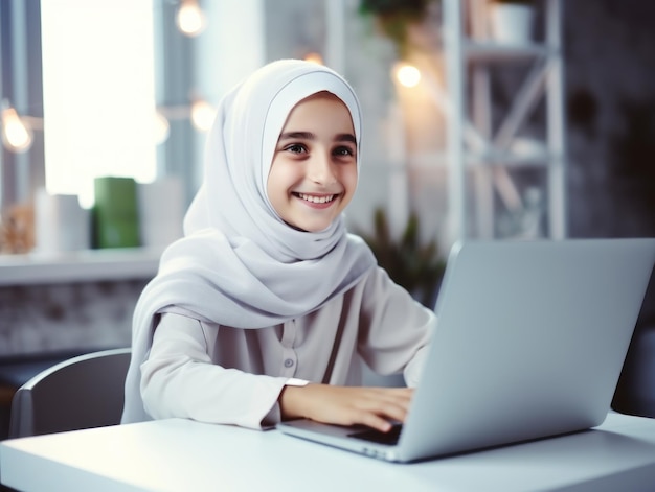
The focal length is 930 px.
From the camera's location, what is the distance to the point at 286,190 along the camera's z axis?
4.39 ft

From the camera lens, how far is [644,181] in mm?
4855

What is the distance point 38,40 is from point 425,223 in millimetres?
1680

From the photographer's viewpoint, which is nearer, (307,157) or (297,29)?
(307,157)

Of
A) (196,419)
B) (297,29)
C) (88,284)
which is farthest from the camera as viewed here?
(297,29)

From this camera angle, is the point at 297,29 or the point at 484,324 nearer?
the point at 484,324

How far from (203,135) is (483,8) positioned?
4.33 feet

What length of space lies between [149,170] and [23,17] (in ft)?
2.11

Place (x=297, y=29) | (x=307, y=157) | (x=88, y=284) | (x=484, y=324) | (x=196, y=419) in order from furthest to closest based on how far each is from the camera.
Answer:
(x=297, y=29)
(x=88, y=284)
(x=307, y=157)
(x=196, y=419)
(x=484, y=324)

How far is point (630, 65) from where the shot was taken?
4871mm

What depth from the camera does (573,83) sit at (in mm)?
4574

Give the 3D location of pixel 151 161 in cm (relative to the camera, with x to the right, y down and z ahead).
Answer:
(-61, -29, 321)

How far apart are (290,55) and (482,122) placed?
3.83 feet

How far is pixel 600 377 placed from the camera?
98 cm

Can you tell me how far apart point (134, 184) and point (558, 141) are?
1.92 meters

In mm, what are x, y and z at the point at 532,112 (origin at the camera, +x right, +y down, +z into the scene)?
(956, -626, 4340)

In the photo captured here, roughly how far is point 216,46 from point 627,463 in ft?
8.93

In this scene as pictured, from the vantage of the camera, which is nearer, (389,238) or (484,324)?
(484,324)

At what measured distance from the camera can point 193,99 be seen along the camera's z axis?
2.92 metres

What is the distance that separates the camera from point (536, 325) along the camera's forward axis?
2.84 ft

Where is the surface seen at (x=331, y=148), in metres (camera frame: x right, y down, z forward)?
(0.01, -0.14, 1.33)

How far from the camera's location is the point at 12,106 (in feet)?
9.18

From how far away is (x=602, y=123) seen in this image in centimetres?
471
